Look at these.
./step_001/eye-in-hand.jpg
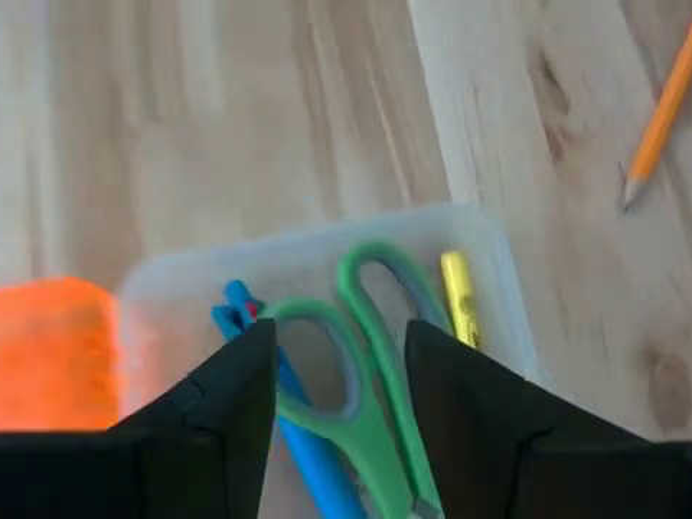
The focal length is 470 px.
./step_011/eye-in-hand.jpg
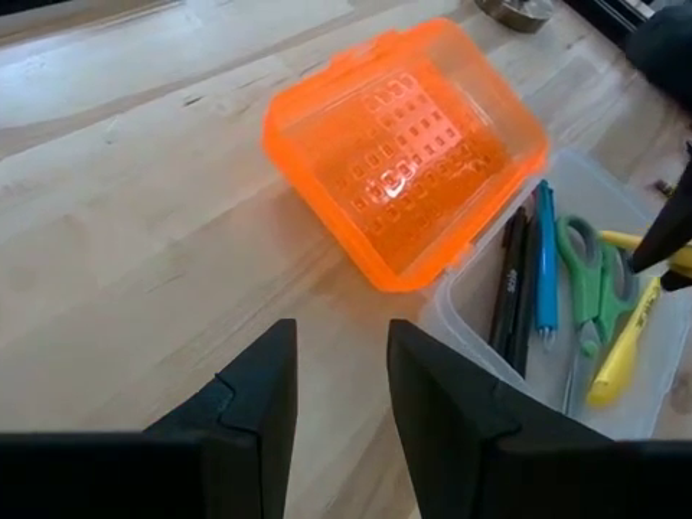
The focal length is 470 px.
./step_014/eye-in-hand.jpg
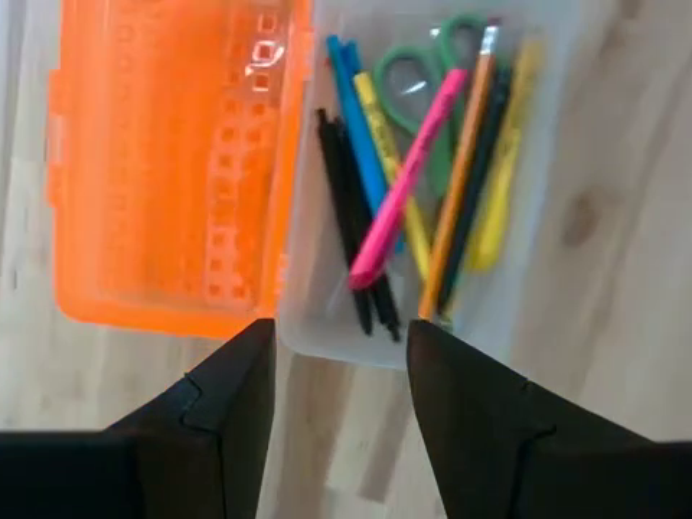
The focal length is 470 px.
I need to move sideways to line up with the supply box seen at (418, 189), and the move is 0.06 m right.
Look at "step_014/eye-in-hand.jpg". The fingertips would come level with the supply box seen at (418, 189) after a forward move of 0.18 m.
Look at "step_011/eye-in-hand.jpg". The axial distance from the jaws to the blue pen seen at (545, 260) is 0.20 m.
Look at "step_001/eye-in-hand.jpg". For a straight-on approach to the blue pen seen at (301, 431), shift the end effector 0.01 m left and 0.06 m down.
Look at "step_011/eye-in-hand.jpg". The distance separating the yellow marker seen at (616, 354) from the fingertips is 0.27 m.
